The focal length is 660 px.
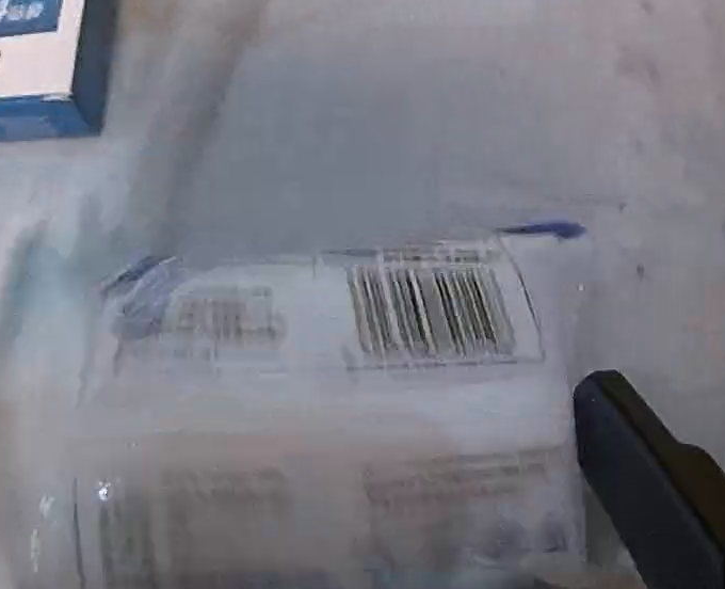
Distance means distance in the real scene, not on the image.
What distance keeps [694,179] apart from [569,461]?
0.269 feet

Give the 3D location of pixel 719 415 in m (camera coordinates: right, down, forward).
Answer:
(0.082, 0.031, 0.135)

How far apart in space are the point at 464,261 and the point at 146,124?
75 millimetres

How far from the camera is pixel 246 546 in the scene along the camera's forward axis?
95 mm

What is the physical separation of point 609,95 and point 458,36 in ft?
0.131

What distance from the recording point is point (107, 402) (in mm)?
95

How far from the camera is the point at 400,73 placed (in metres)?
0.144

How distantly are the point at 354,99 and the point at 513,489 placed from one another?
3.49 inches

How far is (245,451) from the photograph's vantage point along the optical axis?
0.096 m

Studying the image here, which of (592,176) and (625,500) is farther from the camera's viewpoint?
(592,176)

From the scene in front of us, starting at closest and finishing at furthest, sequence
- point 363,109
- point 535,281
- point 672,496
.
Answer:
point 672,496 → point 535,281 → point 363,109

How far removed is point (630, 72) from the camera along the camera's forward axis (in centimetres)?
14.9

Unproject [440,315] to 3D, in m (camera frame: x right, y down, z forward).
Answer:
(0.013, 0.004, 0.111)

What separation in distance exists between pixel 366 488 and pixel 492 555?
0.97 inches

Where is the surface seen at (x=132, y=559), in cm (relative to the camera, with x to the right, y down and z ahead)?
(-3.4, 4.3, 9.3)

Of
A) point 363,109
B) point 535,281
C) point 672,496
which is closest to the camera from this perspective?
point 672,496

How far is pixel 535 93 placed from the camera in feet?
0.478

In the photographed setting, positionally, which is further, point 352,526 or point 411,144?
point 411,144

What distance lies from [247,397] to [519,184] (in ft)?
0.255

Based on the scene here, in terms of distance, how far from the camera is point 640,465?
0.092 meters

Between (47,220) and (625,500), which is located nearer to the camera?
(625,500)

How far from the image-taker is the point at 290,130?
5.47 inches

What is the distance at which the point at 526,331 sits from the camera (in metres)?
0.112
